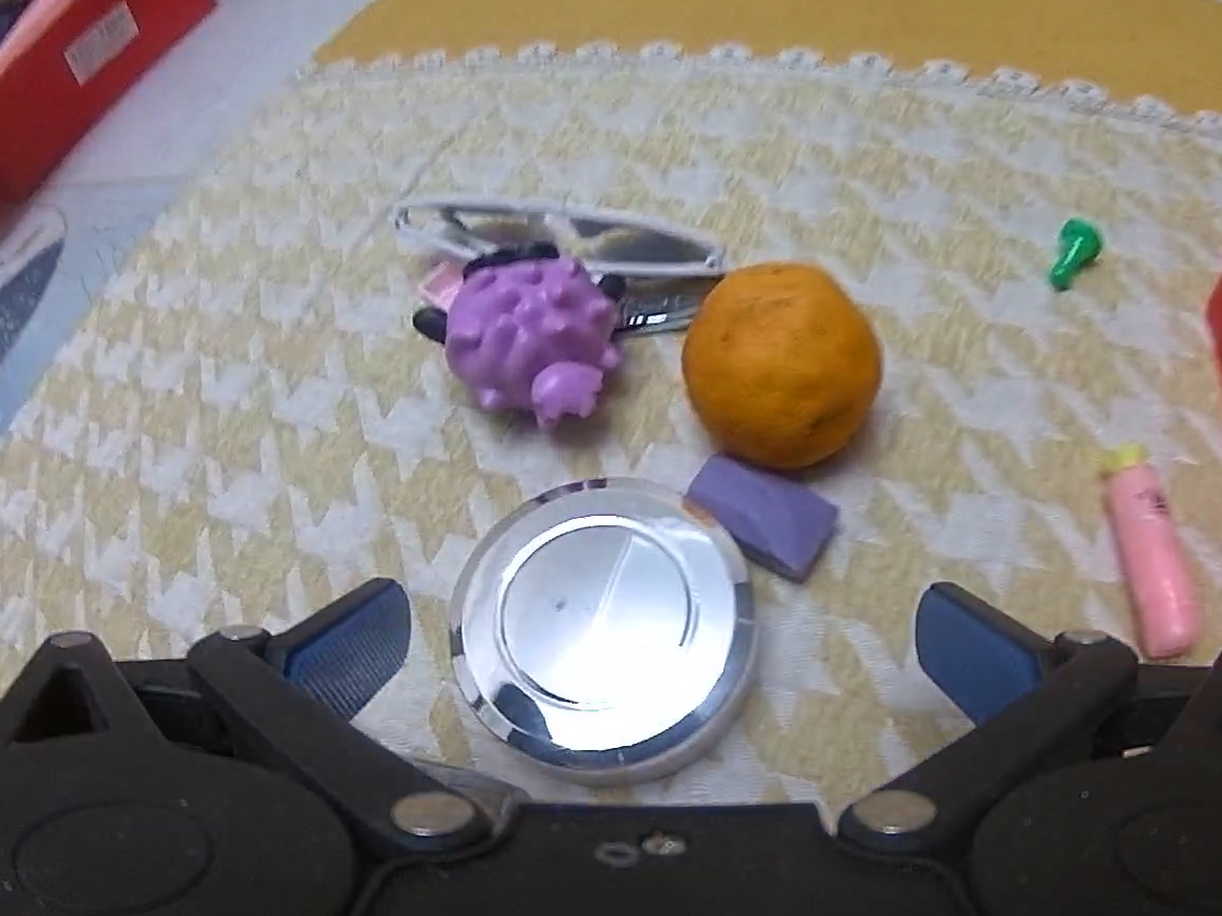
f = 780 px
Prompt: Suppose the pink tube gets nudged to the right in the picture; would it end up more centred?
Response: No.

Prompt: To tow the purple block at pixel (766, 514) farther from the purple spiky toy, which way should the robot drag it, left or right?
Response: Right.

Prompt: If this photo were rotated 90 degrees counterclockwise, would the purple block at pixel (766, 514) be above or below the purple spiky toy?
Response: Above.

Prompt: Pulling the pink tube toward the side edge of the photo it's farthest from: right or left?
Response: Left.

